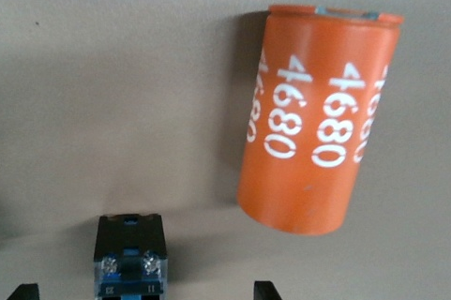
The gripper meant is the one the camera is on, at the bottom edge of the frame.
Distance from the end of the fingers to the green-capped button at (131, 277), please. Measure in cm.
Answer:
About 2.2 cm.
